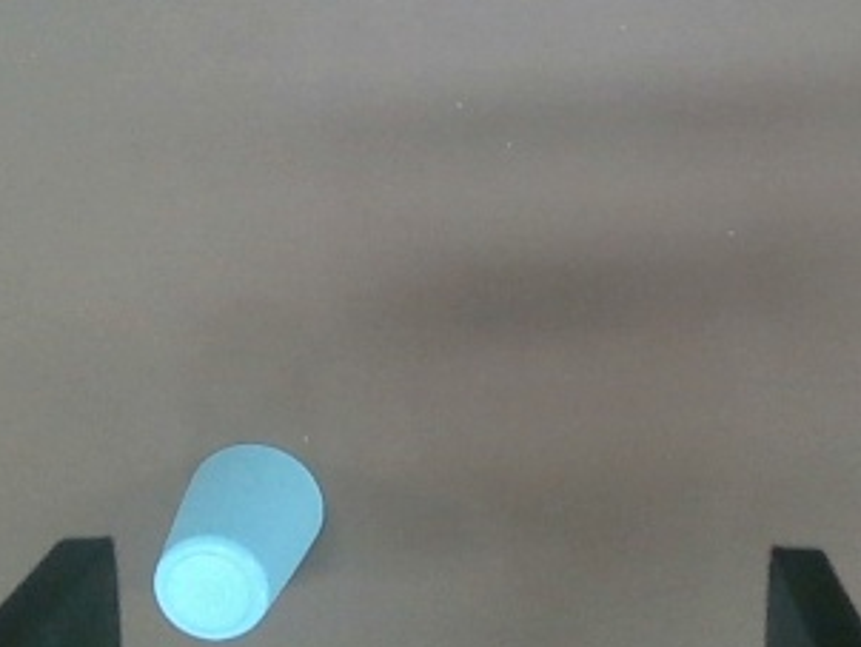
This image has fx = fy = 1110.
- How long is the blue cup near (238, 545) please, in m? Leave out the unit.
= 0.100
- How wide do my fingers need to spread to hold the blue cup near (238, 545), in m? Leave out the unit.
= 0.065
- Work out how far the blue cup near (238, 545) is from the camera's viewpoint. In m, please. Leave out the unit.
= 0.526
